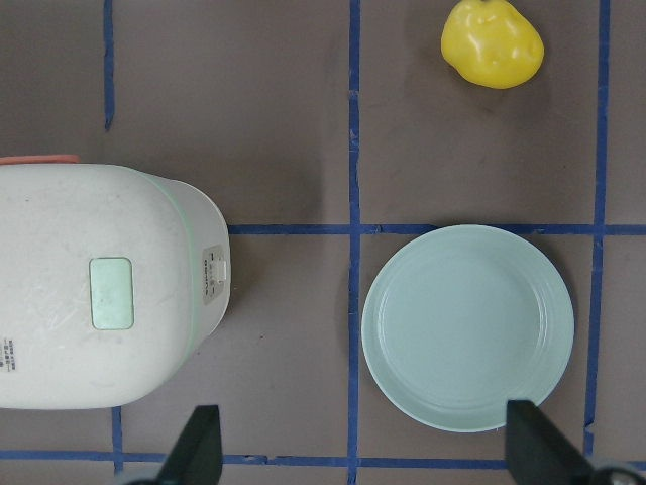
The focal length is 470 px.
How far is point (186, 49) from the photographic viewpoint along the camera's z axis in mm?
459

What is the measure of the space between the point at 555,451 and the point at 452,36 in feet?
1.270

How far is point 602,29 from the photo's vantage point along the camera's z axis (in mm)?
444

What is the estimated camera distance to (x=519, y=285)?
1.494 feet

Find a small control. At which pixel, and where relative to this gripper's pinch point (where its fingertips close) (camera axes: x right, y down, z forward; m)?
(214,276), offset (-0.104, -0.030, 0.219)

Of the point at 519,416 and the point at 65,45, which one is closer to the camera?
the point at 519,416

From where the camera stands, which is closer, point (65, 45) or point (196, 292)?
point (196, 292)

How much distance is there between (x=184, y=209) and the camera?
1.083ft

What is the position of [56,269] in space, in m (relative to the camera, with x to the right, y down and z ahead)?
(-0.169, 0.018, 0.288)

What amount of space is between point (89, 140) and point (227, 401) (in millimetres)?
300

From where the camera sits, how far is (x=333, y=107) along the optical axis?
458 millimetres

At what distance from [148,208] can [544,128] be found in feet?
1.216

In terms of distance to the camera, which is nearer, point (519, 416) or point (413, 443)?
point (519, 416)

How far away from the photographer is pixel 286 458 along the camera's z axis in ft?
1.592

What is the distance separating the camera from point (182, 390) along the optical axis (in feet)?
1.587

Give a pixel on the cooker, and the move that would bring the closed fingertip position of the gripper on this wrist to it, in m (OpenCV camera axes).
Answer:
[92, 293], offset (-0.158, -0.026, 0.130)

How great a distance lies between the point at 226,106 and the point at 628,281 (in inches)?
17.08

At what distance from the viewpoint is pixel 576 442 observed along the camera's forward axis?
1.554 ft

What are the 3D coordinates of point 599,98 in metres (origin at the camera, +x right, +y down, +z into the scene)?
(0.261, -0.136, 0.449)
